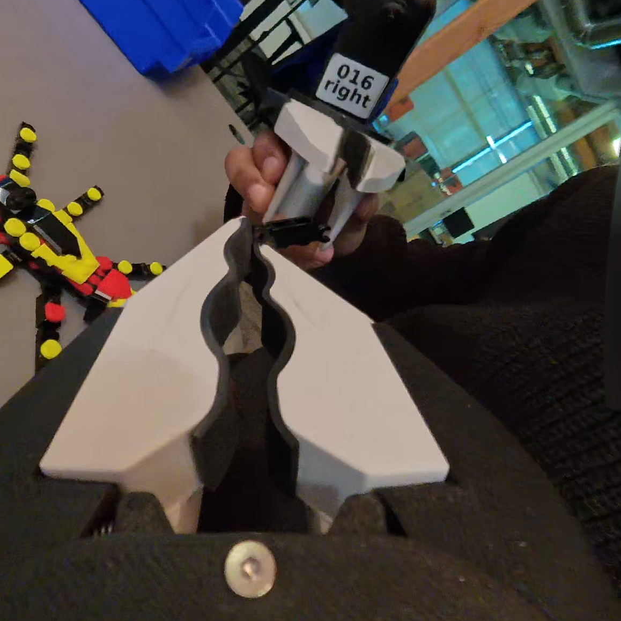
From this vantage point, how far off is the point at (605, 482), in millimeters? About 154 millimeters
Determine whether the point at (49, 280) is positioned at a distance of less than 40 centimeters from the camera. Yes
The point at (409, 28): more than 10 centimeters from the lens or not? Yes
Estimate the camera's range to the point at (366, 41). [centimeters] About 25.8 centimeters
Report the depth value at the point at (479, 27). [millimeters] About 2491 millimeters
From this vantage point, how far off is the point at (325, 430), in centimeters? About 7.3 centimeters
